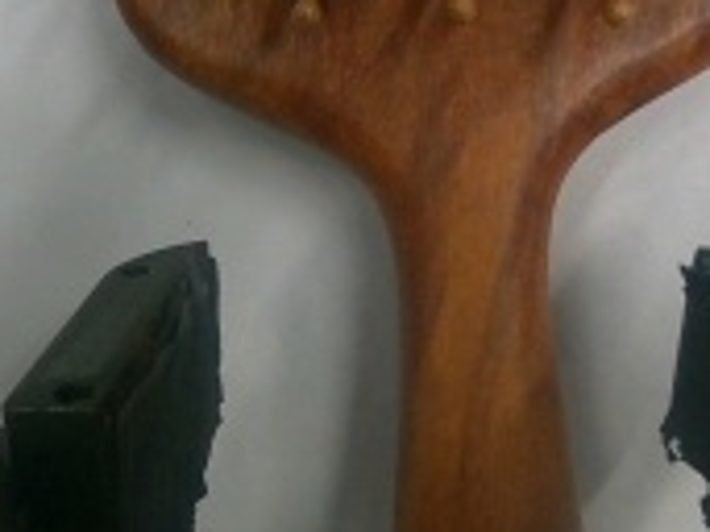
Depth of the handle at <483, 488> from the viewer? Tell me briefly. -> About 100 mm from the camera.
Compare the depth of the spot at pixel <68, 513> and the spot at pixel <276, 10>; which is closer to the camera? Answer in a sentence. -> The spot at pixel <68, 513> is closest.
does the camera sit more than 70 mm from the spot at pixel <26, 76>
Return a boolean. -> True
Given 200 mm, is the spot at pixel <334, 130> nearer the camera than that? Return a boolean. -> True
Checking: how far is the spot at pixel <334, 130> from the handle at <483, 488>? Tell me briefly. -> About 44 mm, straight-line.
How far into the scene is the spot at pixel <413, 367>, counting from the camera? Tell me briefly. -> About 103 mm.
